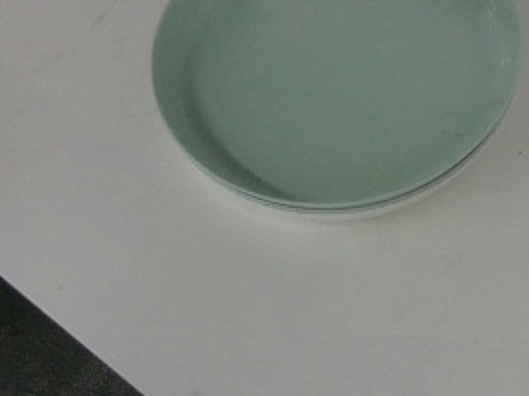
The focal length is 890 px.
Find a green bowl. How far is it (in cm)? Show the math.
Location: (337, 60)
Opposite edges: (153, 58), (518, 58)
Size in pixels = 518 - 153 = 365 px
Actual size ≈ 18.4 cm
Distance from the camera = focal length × actual size / size in pixels = 890 × 18.4 / 365 = 44.9 cm
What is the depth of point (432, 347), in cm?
39.7
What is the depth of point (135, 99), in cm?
47.5
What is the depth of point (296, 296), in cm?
41.5
